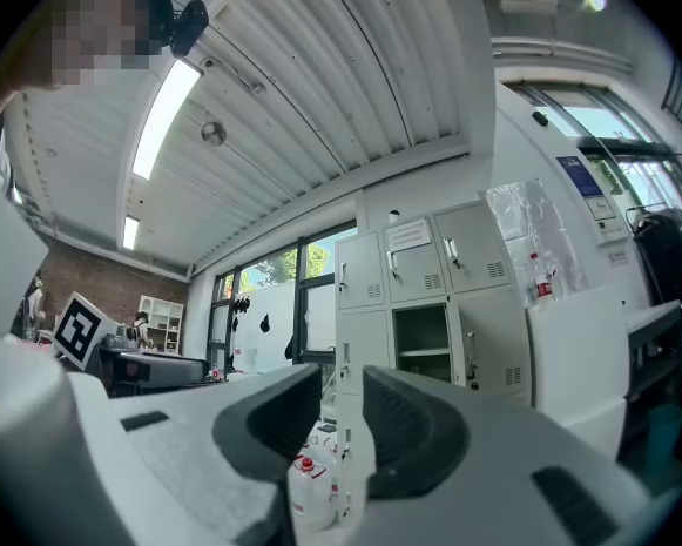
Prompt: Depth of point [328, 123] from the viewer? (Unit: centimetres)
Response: Roughly 128.5 cm from the viewpoint.

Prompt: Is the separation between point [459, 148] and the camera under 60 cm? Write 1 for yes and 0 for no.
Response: 0

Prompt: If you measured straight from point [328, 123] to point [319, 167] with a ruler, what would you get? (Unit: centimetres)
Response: Around 47.7 cm, point to point.

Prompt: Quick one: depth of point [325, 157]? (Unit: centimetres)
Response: I'd say 161.3 cm.

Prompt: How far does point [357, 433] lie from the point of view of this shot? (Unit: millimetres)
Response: Depth: 682 mm.

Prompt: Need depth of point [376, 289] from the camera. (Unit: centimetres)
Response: It's roughly 89.1 cm from the lens.

